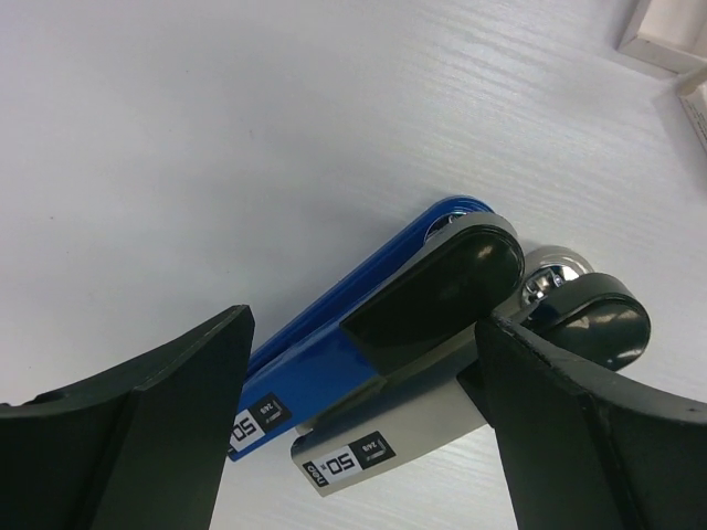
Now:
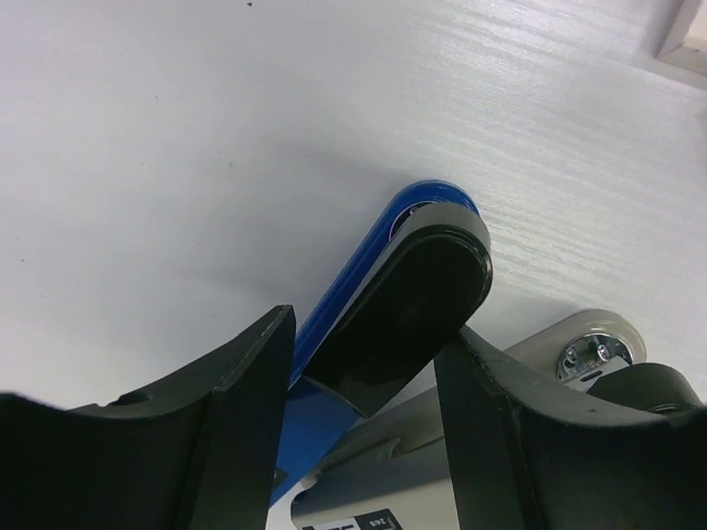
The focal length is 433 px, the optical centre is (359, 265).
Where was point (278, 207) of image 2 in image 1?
[290, 169]
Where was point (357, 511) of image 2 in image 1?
[350, 439]
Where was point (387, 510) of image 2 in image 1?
[377, 433]
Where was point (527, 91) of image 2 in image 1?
[509, 74]
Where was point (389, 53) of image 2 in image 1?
[392, 38]
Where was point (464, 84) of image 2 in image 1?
[456, 67]
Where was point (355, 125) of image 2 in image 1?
[360, 98]
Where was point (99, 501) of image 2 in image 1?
on the gripper
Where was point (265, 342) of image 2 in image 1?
on the gripper
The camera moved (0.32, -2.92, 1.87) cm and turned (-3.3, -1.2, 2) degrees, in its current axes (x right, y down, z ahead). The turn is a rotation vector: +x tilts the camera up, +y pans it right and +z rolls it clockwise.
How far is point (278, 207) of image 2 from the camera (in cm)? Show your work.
Match in image 1: (290, 169)
Lens distortion: small
Corrected for the turn = (290, 169) rotated by (3.3, 1.2, -2) degrees = (295, 145)
Shift in y = 145 - 207 = -62 px
Pixels from centre = 145 - 265 = -120 px
Depth = (focal length * move down - pixels from centre * move ahead) / shift = (433 * (-2.92) - (-120) * 1.87) / (-62) = (-1264.36 - (-224.4)) / (-62) = -1039.96 / (-62) = 16.8 cm
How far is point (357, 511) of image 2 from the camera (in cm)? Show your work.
Match in image 1: (350, 439)
Lens distortion: small
Corrected for the turn = (350, 439) rotated by (3.3, 1.2, -2) degrees = (365, 411)
Shift in y = 411 - 511 = -100 px
Pixels from centre = 411 - 265 = 146 px
Depth = (focal length * move down - pixels from centre * move ahead) / shift = (433 * (-2.92) - 146 * 1.87) / (-100) = (-1264.36 - 273.02) / (-100) = -1537.38 / (-100) = 15.4 cm
